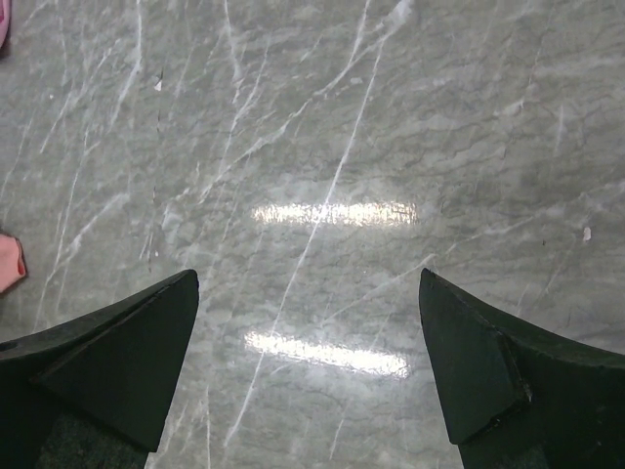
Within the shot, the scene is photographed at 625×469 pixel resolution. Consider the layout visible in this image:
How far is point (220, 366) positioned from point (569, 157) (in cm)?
28.6

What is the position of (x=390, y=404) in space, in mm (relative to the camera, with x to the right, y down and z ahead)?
(46, 112, 250)

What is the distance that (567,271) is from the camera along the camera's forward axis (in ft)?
0.692

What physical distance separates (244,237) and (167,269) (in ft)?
0.292

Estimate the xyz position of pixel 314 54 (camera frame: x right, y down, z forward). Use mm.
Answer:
(-4, -135, 290)

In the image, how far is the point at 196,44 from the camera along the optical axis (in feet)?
1.129

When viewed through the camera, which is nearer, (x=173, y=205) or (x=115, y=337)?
(x=115, y=337)

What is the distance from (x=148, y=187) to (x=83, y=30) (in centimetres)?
21.5

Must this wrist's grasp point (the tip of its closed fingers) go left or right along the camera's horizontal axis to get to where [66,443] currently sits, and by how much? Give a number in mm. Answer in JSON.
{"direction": "left", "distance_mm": 44}

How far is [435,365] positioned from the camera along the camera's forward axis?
128 mm

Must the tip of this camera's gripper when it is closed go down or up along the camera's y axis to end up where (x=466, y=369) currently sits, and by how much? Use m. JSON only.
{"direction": "down", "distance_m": 0.017}

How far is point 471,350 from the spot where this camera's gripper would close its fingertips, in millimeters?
69

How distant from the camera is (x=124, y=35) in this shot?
389 mm

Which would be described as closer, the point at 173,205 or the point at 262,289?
the point at 262,289

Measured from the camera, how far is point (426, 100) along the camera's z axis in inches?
9.88

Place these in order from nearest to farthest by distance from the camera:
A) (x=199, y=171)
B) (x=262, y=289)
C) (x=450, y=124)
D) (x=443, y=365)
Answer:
(x=443, y=365), (x=450, y=124), (x=262, y=289), (x=199, y=171)

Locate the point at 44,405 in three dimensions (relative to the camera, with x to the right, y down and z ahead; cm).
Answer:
(-4.9, 3.1, 6.8)

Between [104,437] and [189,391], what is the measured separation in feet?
0.859

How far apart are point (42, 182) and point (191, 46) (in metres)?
0.250

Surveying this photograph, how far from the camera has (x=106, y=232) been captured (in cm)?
38.4

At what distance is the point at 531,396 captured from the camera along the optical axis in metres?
0.069

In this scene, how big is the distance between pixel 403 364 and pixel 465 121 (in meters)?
0.159

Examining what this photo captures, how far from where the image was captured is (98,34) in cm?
40.9

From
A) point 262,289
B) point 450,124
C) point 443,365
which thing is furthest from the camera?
point 262,289

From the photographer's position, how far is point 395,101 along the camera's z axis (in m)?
0.260

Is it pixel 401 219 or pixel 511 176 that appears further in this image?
pixel 401 219

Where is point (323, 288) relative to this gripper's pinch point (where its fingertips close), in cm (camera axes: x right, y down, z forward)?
(0.8, 2.2, 12.6)
